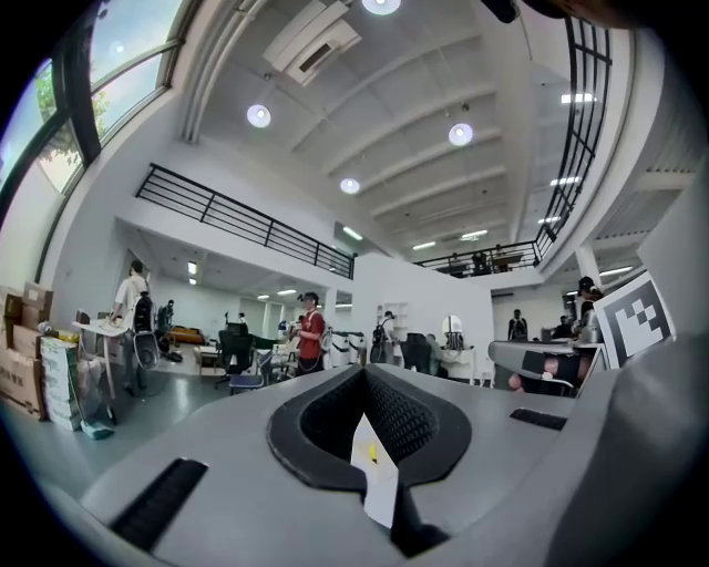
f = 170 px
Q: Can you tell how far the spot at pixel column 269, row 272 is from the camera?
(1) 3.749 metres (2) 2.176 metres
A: 1
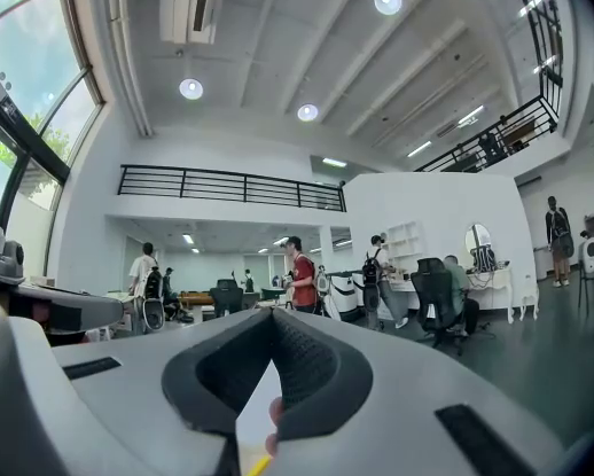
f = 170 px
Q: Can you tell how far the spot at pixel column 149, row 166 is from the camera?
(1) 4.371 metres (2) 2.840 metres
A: 2
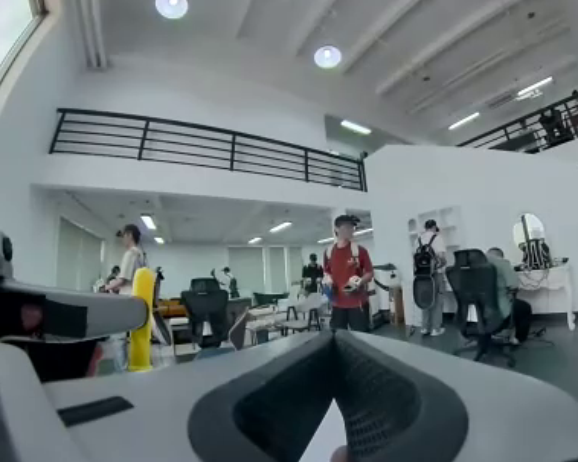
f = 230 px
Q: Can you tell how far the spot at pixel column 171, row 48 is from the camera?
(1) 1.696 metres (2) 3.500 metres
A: 2
